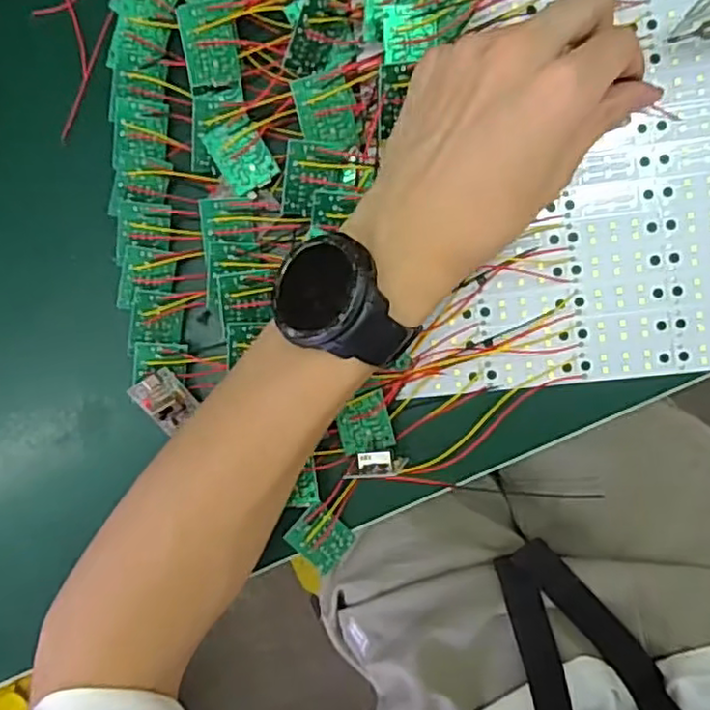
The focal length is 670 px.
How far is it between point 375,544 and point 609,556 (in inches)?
6.49

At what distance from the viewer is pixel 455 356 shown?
34.4 centimetres

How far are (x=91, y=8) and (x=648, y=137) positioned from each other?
29.5 cm

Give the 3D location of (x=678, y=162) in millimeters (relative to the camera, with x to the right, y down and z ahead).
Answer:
(155, -93, 327)

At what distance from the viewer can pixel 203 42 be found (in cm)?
31.7

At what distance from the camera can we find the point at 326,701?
47.03 inches

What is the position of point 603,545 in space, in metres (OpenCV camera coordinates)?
(0.170, 0.131, 0.474)

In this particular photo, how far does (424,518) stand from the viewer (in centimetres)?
50.9

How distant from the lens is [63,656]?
30.3 centimetres

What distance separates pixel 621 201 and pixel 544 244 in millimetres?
42

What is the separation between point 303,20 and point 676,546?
0.399m

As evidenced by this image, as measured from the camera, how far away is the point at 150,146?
1.122ft

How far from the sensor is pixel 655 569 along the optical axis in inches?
17.90

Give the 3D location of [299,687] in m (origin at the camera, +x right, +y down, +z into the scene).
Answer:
(-0.099, 0.581, 1.184)

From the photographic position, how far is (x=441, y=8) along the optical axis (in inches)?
12.48

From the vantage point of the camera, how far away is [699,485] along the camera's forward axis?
0.487 metres

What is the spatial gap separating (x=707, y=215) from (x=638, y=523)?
0.236 metres

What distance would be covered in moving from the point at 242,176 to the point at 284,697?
108.3 centimetres
